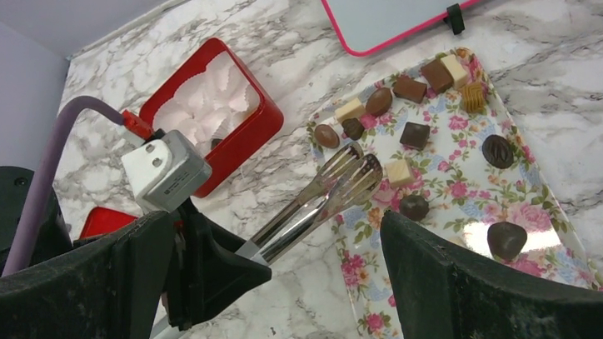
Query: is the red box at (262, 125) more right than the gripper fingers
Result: no
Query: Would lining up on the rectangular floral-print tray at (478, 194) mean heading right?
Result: yes
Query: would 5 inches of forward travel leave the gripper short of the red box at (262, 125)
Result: yes
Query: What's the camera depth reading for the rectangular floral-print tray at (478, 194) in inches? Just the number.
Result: 14.3
